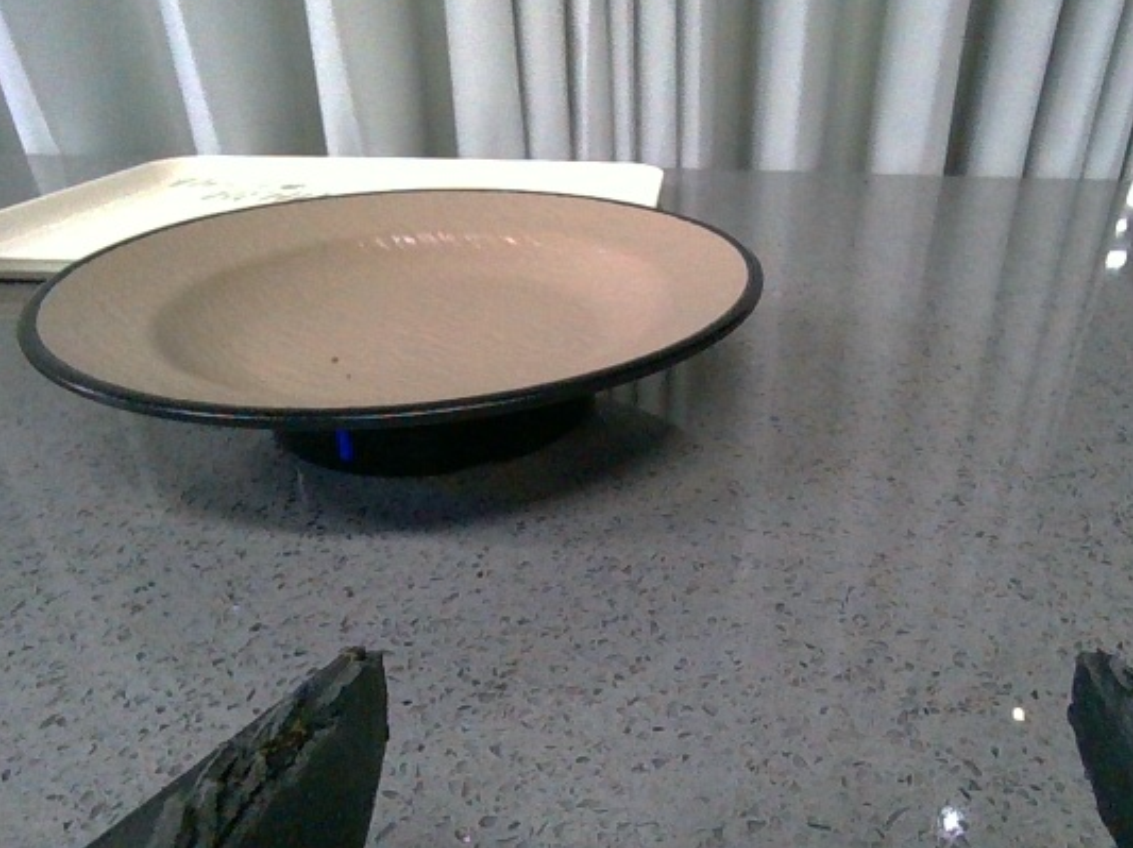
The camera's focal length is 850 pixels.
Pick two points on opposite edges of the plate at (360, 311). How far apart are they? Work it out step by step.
Physical size ≈ 20.6 cm
Edge pixels: (19, 334), (759, 283)
Size in pixels = √((759 − 19)² + (334 − 283)²) = 742 px
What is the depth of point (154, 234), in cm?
30.1
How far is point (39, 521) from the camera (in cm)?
23.4
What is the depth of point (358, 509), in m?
0.241
